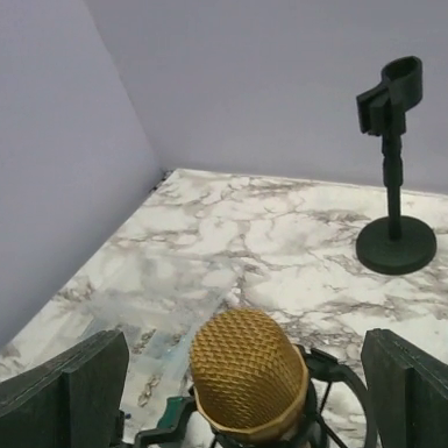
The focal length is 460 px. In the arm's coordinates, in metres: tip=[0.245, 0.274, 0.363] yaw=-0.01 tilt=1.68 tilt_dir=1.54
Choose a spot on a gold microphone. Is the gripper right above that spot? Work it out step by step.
Gold microphone: pixel (250, 375)
Spot straight below the gripper: (272, 410)
Error right in the picture ≈ -0.004 m
Error up in the picture ≈ 0.006 m
Picture right, in the arm's axes = (cos(yaw), sin(yaw)) = (cos(-0.01), sin(-0.01)) = (1.000, -0.010)
Picture up, in the arm's axes = (-sin(yaw), cos(yaw)) = (0.010, 1.000)
Move = error right × picture right + error up × picture up = -0.004 × (1.000, -0.010) + 0.006 × (0.010, 1.000) = (-0.004, 0.006) m
Target = tip + move = (0.245, 0.274) + (-0.004, 0.006) = (0.241, 0.280) m
Distance to move = √((-0.004)² + 0.006²) = 0.007 m
Lined up (within 0.02 m)? 0.007 < 0.02, so yes
